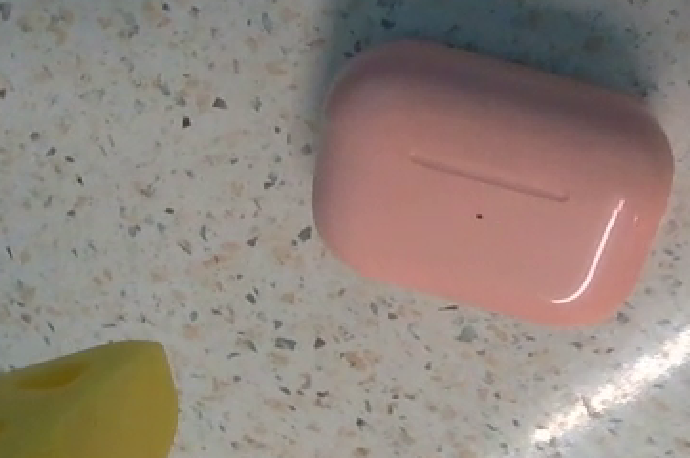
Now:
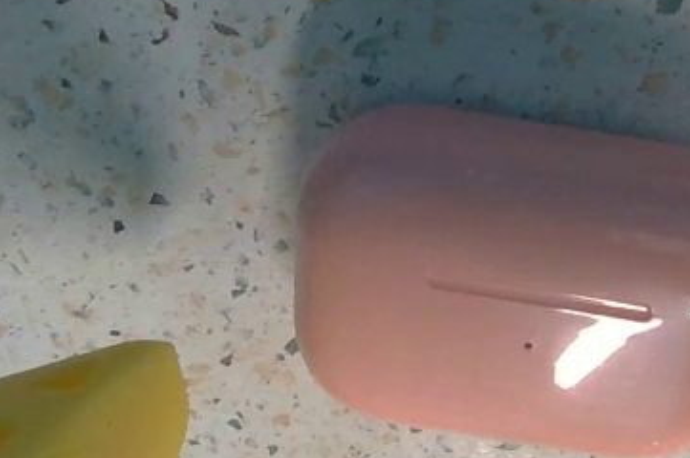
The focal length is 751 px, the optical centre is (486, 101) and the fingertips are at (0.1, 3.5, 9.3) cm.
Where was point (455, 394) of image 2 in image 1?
[423, 254]
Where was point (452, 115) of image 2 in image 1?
[443, 48]
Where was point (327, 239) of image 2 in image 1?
[343, 122]
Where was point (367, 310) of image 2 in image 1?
[366, 180]
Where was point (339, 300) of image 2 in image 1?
[346, 170]
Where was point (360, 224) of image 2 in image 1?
[368, 114]
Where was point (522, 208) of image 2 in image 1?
[485, 113]
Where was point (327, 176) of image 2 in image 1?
[348, 82]
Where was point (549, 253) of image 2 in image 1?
[501, 146]
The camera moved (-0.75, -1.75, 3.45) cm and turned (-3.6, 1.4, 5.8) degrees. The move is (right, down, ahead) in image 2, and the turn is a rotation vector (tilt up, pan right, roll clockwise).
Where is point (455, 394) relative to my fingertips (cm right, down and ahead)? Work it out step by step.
In image 1: (423, 254)
Lens distortion: small
Corrected for the turn = (423, 254) rotated by (3.6, -1.4, -5.8) degrees = (419, 212)
Shift in y = 212 − 394 = -182 px
Pixels from centre = 212 − 101 = 111 px
Depth = (focal length × move down − pixels from centre × move ahead) / shift = (751 × (-1.75) − 111 × 3.45) / (-182) = (-1314.25 − 382.95) / (-182) = -1697.2 / (-182) = 9.3 cm
Right of the camera = (x − centre x) × depth / focal length = (455 − 486) × 9.3 / 751 = -0.4 cm
Down from the camera = (y − centre y) × depth / focal length = (394 − 101) × 9.3 / 751 = 3.6 cm
Offset = (right, down, depth) − fingertips = (-0.4, 3.6, 9.3) − (0.1, 3.5, 9.3) = (-0.5, 0.1, 0.0) cm
Between the fingers? yes
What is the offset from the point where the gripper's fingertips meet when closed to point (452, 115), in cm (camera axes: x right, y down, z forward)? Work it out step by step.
In image 1: (443, 48)
Lens distortion: small
Corrected for the turn = (443, 48) rotated by (3.6, -1.4, -5.8) degrees = (417, 6)
Shift in y = 6 − 115 = -109 px
Pixels from centre = 6 − 101 = -95 px
Depth = (focal length × move down − pixels from centre × move ahead) / shift = (751 × (-1.75) − (-95) × 3.45) / (-109) = (-1314.25 − (-327.75)) / (-109) = -986.5 / (-109) = 9.1 cm
Right of the camera = (x − centre x) × depth / focal length = (452 − 486) × 9.1 / 751 = -0.4 cm
Down from the camera = (y − centre y) × depth / focal length = (115 − 101) × 9.1 / 751 = 0.2 cm
Offset = (right, down, depth) − fingertips = (-0.4, 0.2, 9.1) − (0.1, 3.5, 9.3) = (-0.5, -3.3, -0.2) cm
Between the fingers? no
